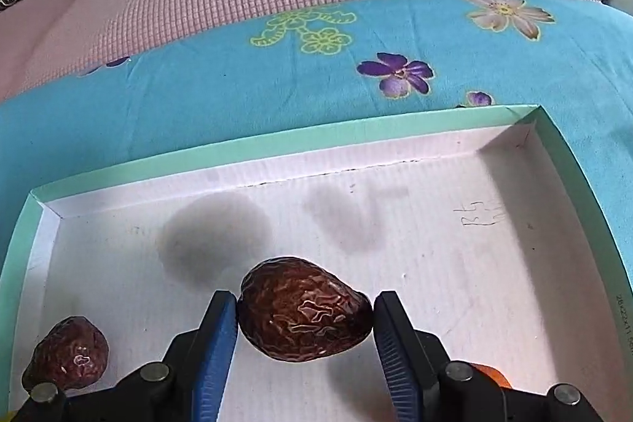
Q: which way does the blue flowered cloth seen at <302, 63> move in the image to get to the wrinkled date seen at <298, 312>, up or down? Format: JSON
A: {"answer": "down"}
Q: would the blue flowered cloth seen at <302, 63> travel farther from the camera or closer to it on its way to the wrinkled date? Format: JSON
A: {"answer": "closer"}
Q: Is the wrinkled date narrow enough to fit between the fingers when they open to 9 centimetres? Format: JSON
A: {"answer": true}
